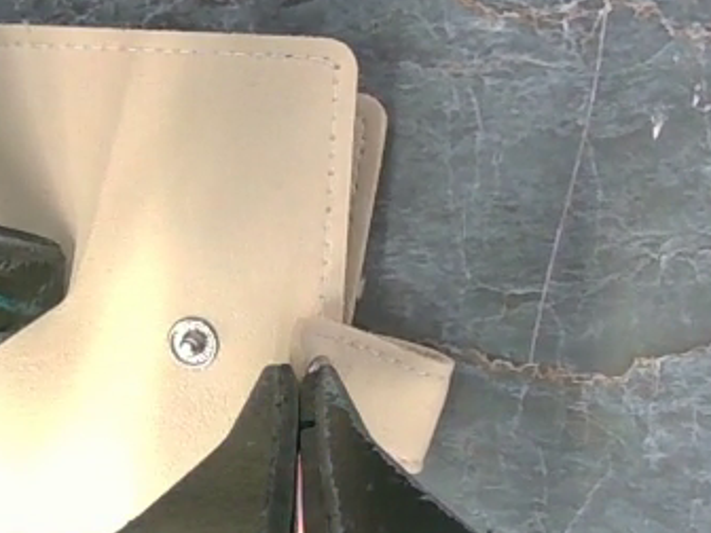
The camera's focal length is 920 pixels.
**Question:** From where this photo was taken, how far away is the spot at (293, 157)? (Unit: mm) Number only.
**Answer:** 151

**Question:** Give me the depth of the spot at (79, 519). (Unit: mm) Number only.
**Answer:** 166

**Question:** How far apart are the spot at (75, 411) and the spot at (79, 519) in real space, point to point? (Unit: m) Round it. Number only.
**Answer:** 0.02

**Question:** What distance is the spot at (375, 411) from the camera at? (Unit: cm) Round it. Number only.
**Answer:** 16

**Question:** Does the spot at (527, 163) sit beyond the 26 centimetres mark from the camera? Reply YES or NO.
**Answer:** NO

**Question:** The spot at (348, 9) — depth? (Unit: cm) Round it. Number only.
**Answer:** 16

